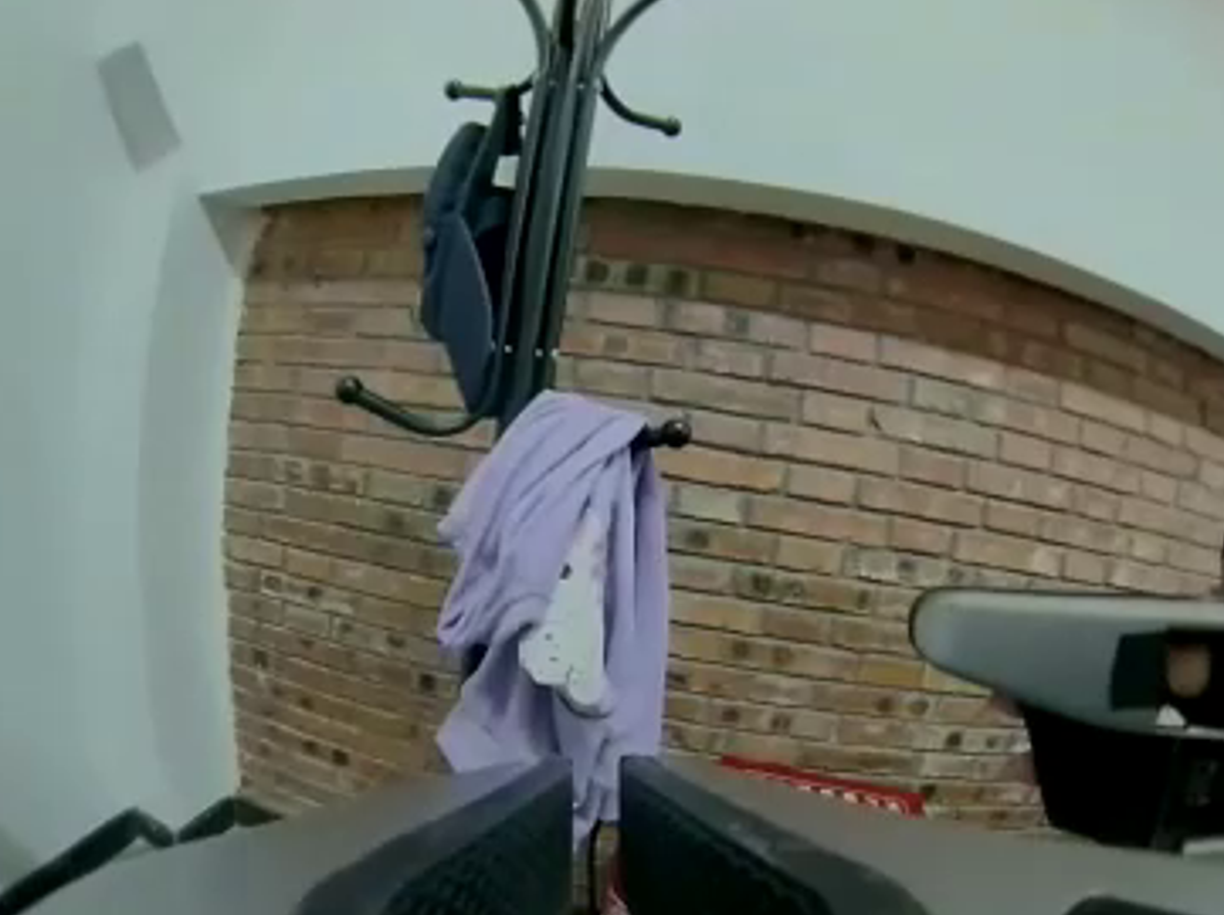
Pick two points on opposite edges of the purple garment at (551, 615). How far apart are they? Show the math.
Physical size ≈ 17.4 cm
Opposite edges: (442, 615), (666, 615)
Apparent size = 666 - 442 = 224 px
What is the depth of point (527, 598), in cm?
31.1
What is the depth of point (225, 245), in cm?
83.6
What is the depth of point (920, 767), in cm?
78.0
